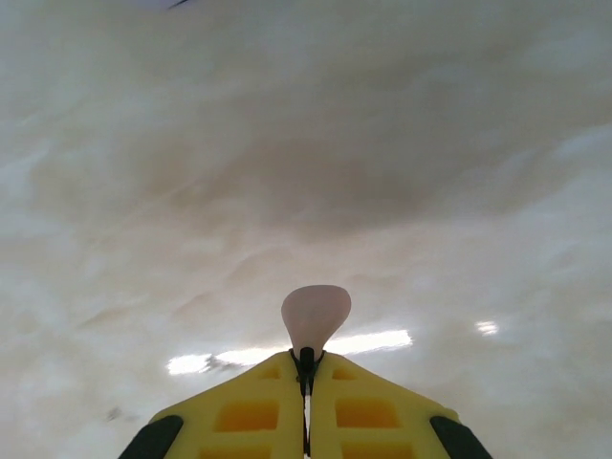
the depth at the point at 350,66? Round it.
12 cm
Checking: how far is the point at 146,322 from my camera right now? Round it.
15 cm
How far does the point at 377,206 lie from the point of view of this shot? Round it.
13 cm
